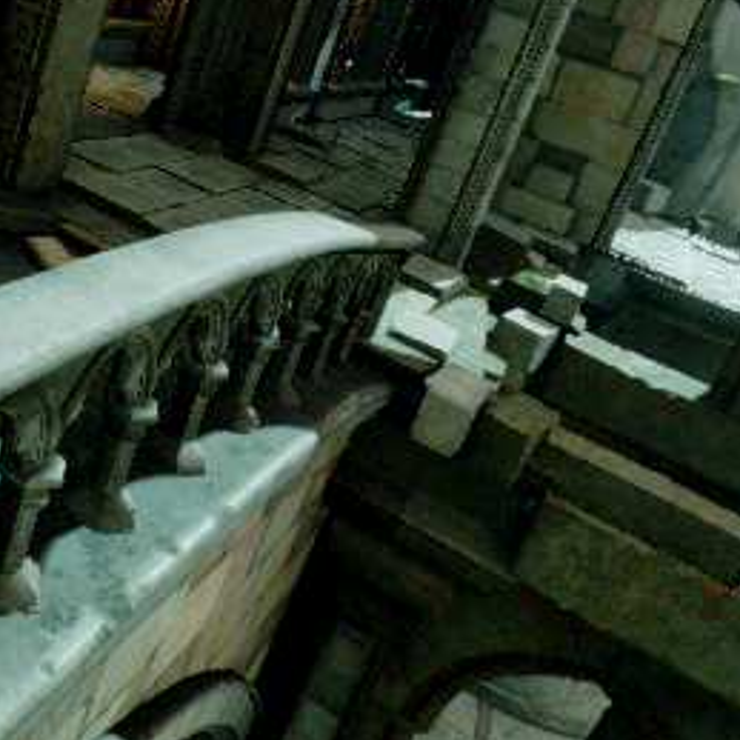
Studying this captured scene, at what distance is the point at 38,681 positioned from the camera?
10.6ft

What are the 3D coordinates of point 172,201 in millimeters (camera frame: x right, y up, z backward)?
(-2107, 1813, -9535)

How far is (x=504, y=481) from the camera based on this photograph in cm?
753

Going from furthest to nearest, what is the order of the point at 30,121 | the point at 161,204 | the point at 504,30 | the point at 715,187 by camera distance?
the point at 715,187, the point at 504,30, the point at 161,204, the point at 30,121

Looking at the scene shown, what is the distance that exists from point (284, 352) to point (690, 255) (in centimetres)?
1365

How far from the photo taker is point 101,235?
826 cm

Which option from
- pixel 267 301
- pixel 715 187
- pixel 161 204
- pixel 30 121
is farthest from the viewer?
pixel 715 187

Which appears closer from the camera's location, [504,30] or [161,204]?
[161,204]

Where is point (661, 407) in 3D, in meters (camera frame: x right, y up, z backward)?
(3.05, -0.28, -11.32)

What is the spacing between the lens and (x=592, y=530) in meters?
7.59

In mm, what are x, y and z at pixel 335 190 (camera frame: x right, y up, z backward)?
(-481, 2465, -12407)

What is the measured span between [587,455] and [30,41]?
586 cm

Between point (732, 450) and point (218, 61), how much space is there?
24.5ft

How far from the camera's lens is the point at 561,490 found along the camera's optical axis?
25.2 ft

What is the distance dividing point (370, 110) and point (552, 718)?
38.8 feet

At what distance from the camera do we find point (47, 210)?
826 cm

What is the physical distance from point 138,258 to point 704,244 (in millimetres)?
17786

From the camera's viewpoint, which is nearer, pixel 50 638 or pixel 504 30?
pixel 50 638

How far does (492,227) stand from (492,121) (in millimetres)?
3420

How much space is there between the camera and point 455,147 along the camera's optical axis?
433 inches

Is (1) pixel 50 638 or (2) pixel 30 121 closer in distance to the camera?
(1) pixel 50 638

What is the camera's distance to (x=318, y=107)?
16.4m

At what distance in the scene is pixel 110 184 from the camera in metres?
9.28
